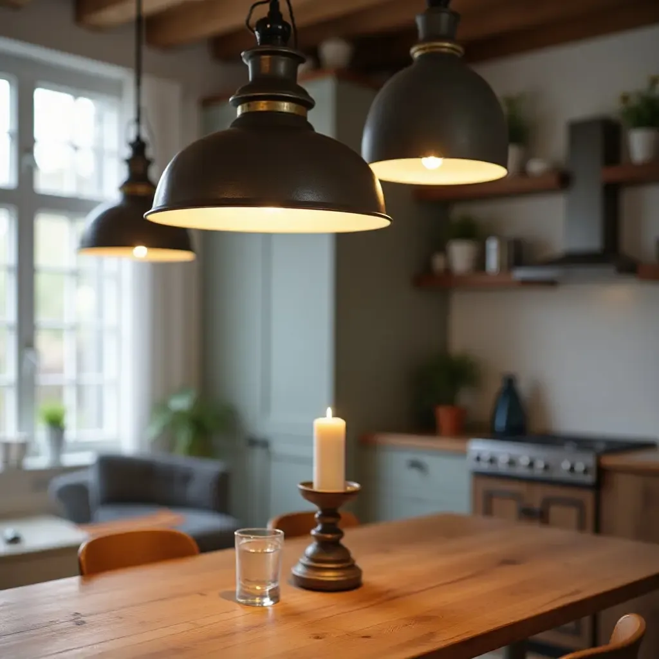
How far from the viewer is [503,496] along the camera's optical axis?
4086 mm

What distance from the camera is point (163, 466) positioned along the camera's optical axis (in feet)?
14.5

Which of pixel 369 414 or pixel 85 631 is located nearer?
pixel 85 631

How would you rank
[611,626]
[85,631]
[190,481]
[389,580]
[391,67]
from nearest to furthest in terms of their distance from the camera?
[85,631] < [389,580] < [611,626] < [190,481] < [391,67]

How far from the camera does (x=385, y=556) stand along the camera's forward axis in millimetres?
2289

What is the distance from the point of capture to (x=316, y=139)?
5.17 ft

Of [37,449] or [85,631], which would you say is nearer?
[85,631]

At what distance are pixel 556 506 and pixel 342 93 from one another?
2.21 meters

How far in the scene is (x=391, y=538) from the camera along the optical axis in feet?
8.18

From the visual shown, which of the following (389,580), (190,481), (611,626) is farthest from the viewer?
(190,481)

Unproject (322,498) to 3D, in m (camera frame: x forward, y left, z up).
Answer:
(1.98, 0.01, -0.36)

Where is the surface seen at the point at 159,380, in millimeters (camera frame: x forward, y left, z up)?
(4961, 906, -269)

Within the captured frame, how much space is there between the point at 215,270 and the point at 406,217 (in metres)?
1.10

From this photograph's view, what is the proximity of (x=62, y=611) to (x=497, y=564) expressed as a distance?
1004mm

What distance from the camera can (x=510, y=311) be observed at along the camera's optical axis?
195 inches

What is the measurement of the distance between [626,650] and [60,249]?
3786 millimetres

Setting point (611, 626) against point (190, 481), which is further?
point (190, 481)

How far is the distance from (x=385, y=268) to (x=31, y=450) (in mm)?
1980

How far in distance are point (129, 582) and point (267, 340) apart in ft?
9.44

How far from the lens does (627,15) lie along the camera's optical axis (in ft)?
14.4

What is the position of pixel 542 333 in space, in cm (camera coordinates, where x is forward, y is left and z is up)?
(479, -110, -2)

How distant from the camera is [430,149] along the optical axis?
1.94 m

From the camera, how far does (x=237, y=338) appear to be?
199 inches
